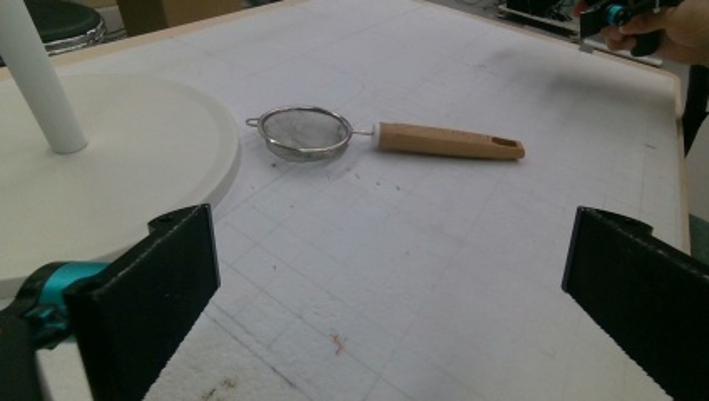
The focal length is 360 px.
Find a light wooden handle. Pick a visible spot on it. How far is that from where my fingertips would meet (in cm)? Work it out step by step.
Where the fingertips would meet: pixel (385, 224), depth ≈ 11.4 cm
Light wooden handle: pixel (402, 137), depth ≈ 27.8 cm
Forward = object depth − fingertip depth = 27.8 − 11.4 = 16.4 cm
Right of the fingertips ≈ 2.7 cm
Down from the fingertips ≈ -5.6 cm
Total distance = √(forward² + right² + down²) = √(16.4² + 2.7² + (-5.6)²) = 17.5 cm
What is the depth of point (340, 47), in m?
0.441
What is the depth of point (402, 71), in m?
0.413
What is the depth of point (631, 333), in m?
0.076
